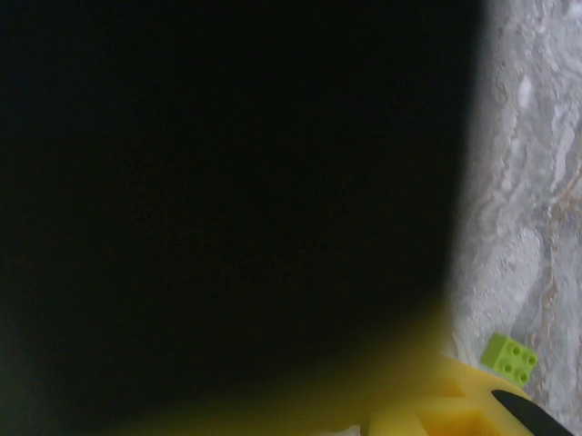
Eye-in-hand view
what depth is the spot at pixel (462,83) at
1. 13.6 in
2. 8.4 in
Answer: 1
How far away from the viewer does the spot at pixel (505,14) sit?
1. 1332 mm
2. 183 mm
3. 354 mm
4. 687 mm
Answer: 3
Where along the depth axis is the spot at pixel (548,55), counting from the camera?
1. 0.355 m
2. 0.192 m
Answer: 1
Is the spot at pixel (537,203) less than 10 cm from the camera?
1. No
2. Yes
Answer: 1
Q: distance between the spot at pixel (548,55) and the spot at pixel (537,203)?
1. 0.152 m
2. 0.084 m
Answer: 1
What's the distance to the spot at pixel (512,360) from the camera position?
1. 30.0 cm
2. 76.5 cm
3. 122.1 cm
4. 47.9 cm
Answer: 1
